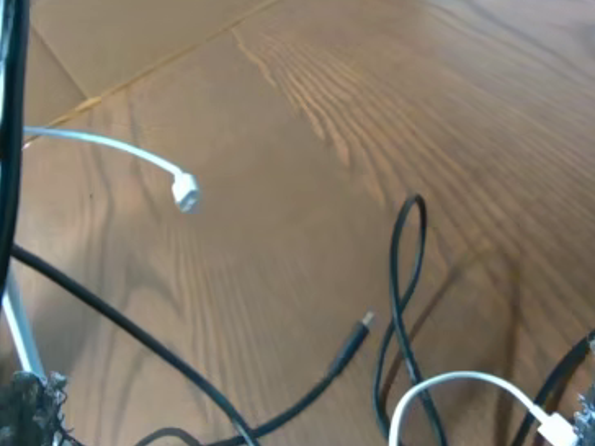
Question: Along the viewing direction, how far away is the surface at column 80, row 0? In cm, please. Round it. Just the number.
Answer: 80

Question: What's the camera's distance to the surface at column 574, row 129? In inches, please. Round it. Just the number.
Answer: 15

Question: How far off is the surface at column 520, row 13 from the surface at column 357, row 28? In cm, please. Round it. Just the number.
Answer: 20

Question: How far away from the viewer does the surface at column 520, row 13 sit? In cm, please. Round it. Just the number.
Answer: 54

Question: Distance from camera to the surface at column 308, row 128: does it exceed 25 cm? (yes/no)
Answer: yes

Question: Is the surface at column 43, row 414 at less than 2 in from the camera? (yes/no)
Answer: no

